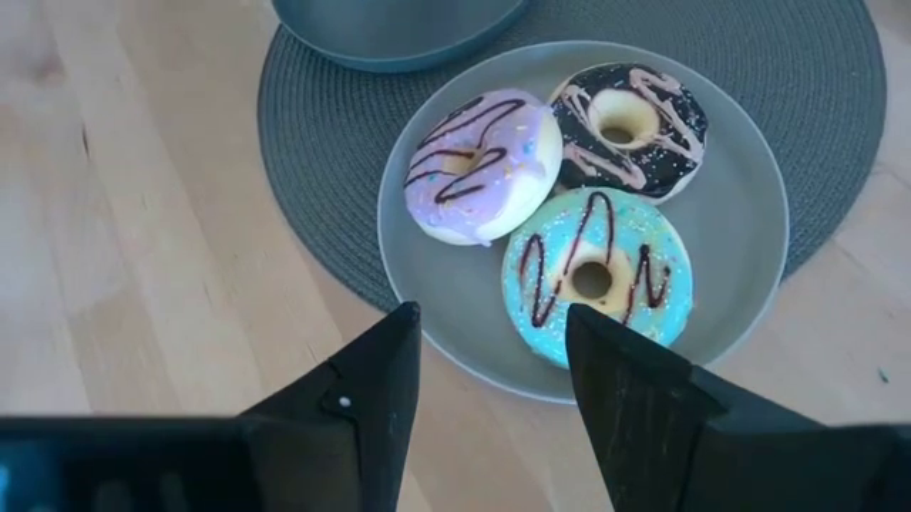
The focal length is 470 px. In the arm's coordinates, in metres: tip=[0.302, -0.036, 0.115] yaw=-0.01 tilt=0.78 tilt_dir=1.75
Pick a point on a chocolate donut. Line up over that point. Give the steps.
Chocolate donut: pixel (631, 115)
Going straight down, the gripper lands at: (521, 390)
Error right in the image ≈ 0.062 m
Error up in the image ≈ 0.132 m
Image right, in the arm's axes = (cos(yaw), sin(yaw)) = (cos(-0.01), sin(-0.01)) = (1.000, -0.010)
Image up, in the arm's axes = (-sin(yaw), cos(yaw)) = (0.010, 1.000)
Move = error right * image right + error up * image up = 0.062 * (1.000, -0.010) + 0.132 * (0.010, 1.000) = (0.063, 0.131) m
Target = tip + move = (0.302, -0.036) + (0.063, 0.131) = (0.365, 0.095) m
Distance to move = sqrt(0.063^2 + 0.131^2) = 0.145 m
Lined up before the move (within 0.02 m)? 0.145 >= 0.02, so no
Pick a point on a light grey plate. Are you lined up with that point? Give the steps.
Light grey plate: pixel (726, 214)
Going straight down, the gripper lands at: (521, 390)
Error right in the image ≈ 0.104 m
Error up in the image ≈ 0.084 m
Image right, in the arm's axes = (cos(yaw), sin(yaw)) = (cos(-0.01), sin(-0.01)) = (1.000, -0.010)
Image up, in the arm's axes = (-sin(yaw), cos(yaw)) = (0.010, 1.000)
Move = error right * image right + error up * image up = 0.104 * (1.000, -0.010) + 0.084 * (0.010, 1.000) = (0.105, 0.083) m
Target = tip + move = (0.302, -0.036) + (0.105, 0.083) = (0.407, 0.047) m
Distance to move = sqrt(0.105^2 + 0.083^2) = 0.134 m
Lined up (within 0.02 m)? 0.134 >= 0.02, so no
